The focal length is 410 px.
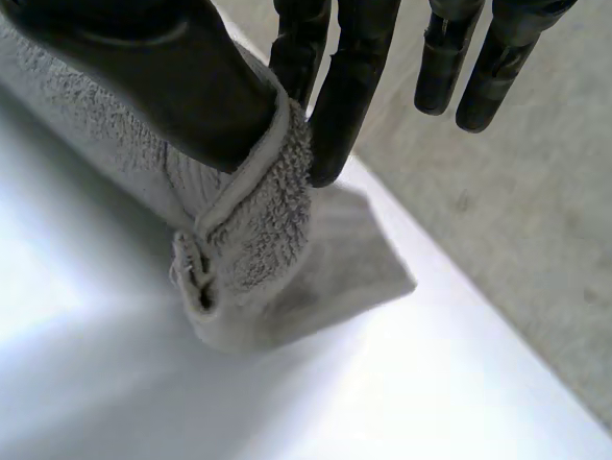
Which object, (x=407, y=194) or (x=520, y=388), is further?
(x=407, y=194)

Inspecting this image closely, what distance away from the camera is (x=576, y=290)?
0.539 metres

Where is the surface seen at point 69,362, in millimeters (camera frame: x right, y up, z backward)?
(-93, -52, -164)

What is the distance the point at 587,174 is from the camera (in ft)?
1.713

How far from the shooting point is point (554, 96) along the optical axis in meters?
0.536

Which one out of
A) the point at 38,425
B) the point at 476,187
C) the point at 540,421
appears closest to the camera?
the point at 38,425

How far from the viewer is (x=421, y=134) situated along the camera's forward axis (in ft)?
2.085

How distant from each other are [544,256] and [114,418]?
56.5 centimetres

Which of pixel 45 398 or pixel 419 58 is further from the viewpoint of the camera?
pixel 419 58

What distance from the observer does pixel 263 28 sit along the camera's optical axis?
784 mm

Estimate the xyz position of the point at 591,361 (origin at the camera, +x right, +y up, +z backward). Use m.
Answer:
(0.377, -0.174, -0.535)

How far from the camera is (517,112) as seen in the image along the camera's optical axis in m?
0.561

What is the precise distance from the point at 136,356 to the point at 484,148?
55.2 centimetres

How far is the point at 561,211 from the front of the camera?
54.2 cm

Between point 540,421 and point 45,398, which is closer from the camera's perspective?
point 45,398

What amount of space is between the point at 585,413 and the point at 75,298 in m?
0.620

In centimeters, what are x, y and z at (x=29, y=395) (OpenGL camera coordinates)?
(-9.8, -5.9, -14.8)

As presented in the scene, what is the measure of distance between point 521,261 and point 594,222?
0.102 metres

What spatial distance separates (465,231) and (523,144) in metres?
0.146

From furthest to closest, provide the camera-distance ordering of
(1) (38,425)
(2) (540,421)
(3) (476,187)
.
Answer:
1. (3) (476,187)
2. (2) (540,421)
3. (1) (38,425)

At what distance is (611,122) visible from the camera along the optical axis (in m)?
0.504

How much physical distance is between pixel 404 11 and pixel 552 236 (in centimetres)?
40.6

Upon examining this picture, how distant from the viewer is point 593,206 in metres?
0.521
